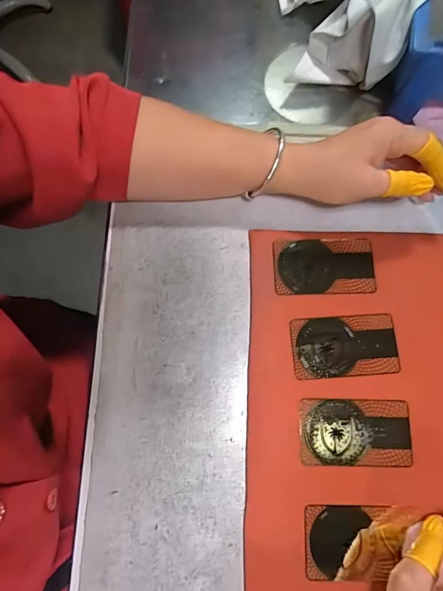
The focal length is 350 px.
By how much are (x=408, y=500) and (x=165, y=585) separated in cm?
18.7

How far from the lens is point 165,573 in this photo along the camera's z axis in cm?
25.7

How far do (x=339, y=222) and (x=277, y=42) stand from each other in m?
0.219

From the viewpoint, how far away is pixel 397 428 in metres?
0.274

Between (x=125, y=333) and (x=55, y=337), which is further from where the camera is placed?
(x=55, y=337)

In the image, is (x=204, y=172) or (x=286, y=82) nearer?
(x=204, y=172)

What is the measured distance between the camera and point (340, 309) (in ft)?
0.958

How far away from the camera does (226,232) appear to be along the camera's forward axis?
31.3cm

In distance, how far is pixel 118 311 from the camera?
11.81 inches

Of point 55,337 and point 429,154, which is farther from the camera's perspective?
point 55,337

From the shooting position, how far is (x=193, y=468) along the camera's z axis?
27.3 centimetres

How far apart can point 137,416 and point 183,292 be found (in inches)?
4.17

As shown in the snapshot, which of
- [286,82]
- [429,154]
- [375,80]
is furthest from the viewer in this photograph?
[286,82]

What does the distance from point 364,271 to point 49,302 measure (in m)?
0.338

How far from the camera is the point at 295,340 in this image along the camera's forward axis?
28.8cm

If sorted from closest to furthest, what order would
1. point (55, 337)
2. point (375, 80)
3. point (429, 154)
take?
point (429, 154), point (375, 80), point (55, 337)

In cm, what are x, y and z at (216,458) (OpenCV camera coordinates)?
(-0.4, 12.6, 27.5)

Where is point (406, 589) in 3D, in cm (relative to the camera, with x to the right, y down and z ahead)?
(11.5, 18.2, 21.9)

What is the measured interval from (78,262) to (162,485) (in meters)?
0.937

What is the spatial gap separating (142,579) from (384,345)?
0.830 feet

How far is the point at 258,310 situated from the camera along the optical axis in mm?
296

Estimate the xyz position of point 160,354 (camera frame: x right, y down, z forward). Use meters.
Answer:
(-0.049, 0.048, 0.290)

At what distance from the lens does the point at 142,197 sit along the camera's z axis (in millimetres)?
308
